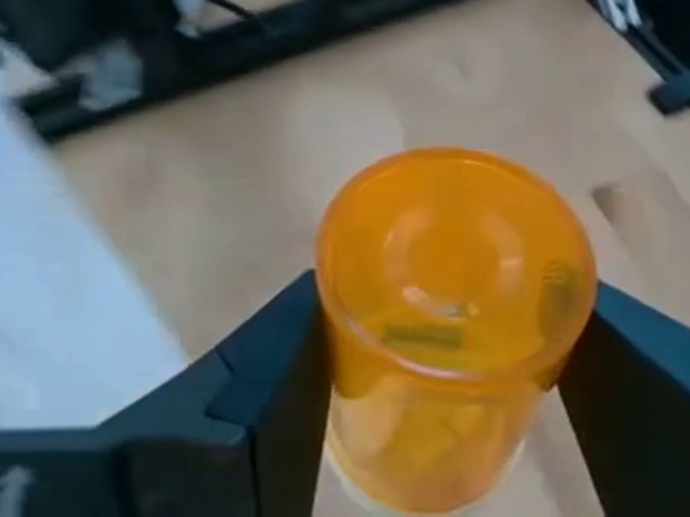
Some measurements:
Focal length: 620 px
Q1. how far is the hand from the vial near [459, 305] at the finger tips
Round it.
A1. roughly 2 cm

